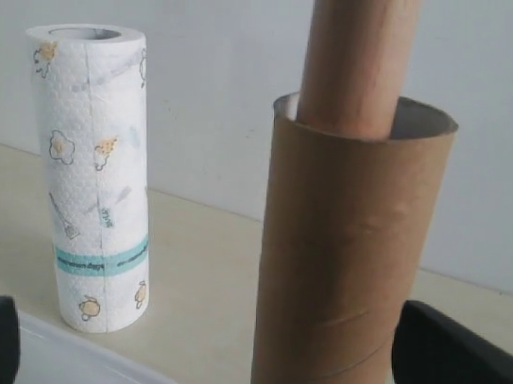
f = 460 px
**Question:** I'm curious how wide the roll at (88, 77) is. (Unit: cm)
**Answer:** 7.6 cm

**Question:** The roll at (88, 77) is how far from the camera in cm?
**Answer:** 31.2 cm

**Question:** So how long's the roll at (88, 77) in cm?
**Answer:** 25.4 cm

